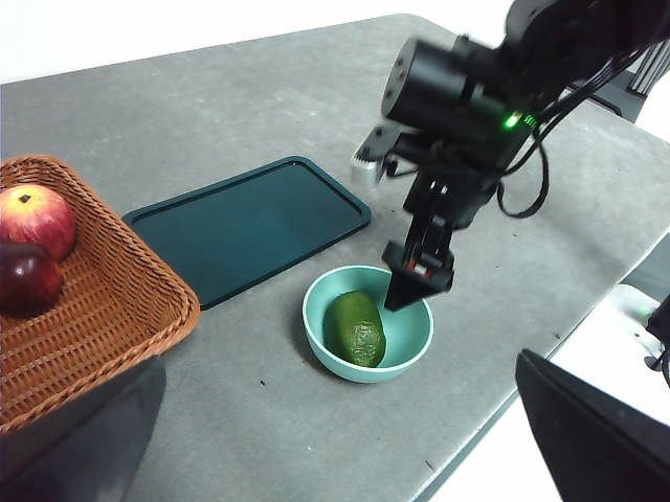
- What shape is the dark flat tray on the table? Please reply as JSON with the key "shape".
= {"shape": "rectangle with rounded corners"}
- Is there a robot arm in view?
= Yes, there is a black robot arm in view.
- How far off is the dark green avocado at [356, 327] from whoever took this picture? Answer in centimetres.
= 43
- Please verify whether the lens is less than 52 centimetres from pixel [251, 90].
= Nope.
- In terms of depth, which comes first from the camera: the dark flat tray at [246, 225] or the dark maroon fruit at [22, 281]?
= dark maroon fruit
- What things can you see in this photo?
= There is a woven basket with fruit, a dark flat tray, a teal bowl with a green item in it, and a black robot arm over a grey table.
